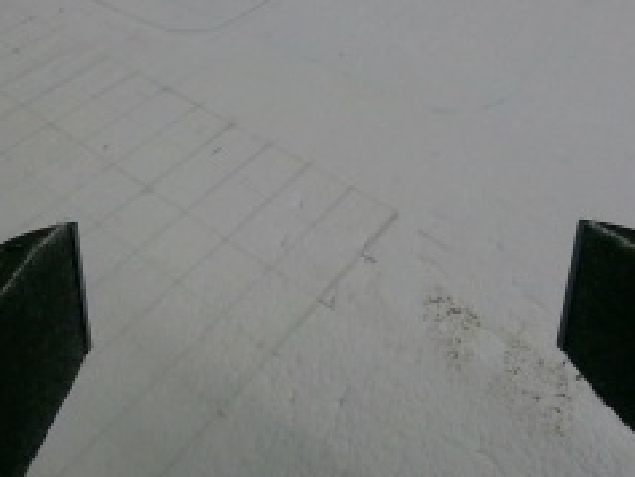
(1) What's the depth of the surface at (22, 151) in this frame? Tell me briefly.
Solution: The camera sees the surface at (22, 151) at a depth of 21.7 centimeters.
(2) What's the depth of the surface at (376, 17) in this frame? Tell me briefly.
Solution: The camera sees the surface at (376, 17) at a depth of 30.0 centimeters.
(3) What's the depth of the surface at (84, 167) in this frame? Tell me briefly.
Solution: The camera sees the surface at (84, 167) at a depth of 21.4 centimeters.
(4) What's the depth of the surface at (239, 462) in this frame? Tell me briefly.
Solution: The camera sees the surface at (239, 462) at a depth of 14.9 centimeters.
(5) What's the depth of the surface at (103, 1) in this frame? Tell me briefly.
Solution: The camera sees the surface at (103, 1) at a depth of 29.6 centimeters.
(6) What's the depth of the surface at (199, 309) in this frame? Tell me briefly.
Solution: The camera sees the surface at (199, 309) at a depth of 17.8 centimeters.
